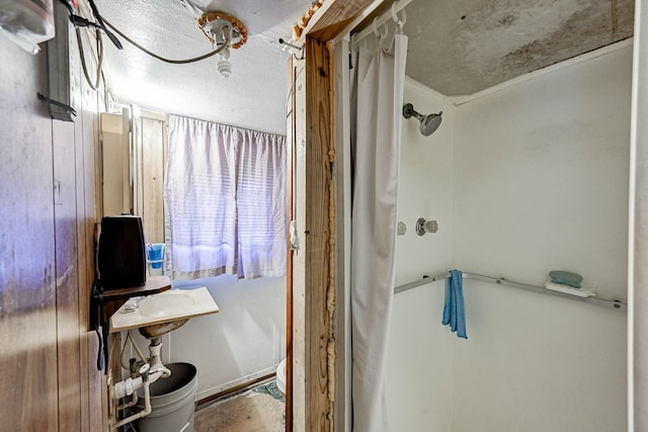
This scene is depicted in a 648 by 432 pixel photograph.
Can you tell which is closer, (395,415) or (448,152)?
(395,415)

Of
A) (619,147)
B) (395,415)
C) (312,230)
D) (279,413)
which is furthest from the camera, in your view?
(279,413)

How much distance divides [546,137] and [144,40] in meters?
1.88

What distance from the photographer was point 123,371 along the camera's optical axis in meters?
1.58

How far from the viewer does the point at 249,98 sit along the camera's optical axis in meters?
1.46

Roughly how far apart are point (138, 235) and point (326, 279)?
758 millimetres

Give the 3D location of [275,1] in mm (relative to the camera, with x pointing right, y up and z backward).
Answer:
(-156, 696, -765)

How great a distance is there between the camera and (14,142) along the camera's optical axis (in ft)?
1.15

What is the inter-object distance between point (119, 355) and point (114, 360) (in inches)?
6.1

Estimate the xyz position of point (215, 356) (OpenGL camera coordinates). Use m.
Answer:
(-0.92, -1.18, -1.99)

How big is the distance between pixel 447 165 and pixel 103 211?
1.83 meters

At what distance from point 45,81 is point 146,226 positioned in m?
1.49

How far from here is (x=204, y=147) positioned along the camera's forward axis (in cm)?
184

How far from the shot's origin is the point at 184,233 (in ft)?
5.86

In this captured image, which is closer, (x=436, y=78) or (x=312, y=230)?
(x=312, y=230)

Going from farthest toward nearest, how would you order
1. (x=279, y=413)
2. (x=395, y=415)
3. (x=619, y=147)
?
1. (x=279, y=413)
2. (x=395, y=415)
3. (x=619, y=147)

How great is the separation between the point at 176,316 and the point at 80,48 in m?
1.33

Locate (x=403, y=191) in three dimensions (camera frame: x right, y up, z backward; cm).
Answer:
(44, 13, -129)

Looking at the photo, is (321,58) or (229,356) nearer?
(321,58)

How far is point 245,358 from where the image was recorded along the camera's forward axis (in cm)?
213

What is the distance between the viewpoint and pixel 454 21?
0.87 m

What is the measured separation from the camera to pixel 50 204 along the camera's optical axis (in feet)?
1.53

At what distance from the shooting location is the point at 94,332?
0.80 m
